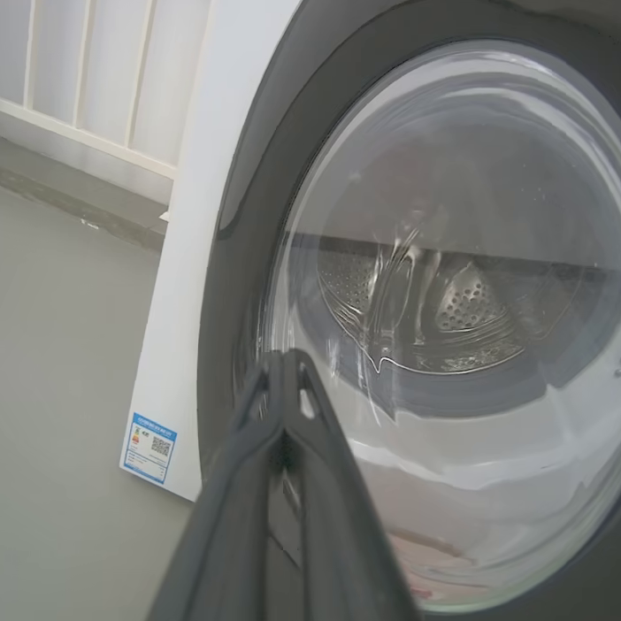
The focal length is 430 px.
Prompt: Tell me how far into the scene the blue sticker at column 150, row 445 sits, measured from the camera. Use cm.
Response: 60.2 cm

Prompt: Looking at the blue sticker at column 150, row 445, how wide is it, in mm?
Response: 69 mm

